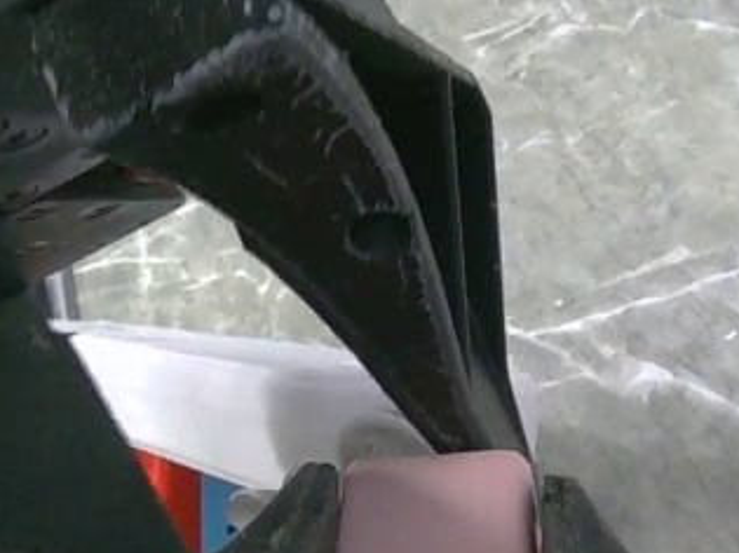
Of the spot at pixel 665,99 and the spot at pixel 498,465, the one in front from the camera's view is the spot at pixel 498,465.
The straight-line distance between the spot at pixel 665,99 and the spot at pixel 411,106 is 24.3 cm.
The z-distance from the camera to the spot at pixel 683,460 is 31.8 cm.
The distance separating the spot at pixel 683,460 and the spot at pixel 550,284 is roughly 8.6 cm.
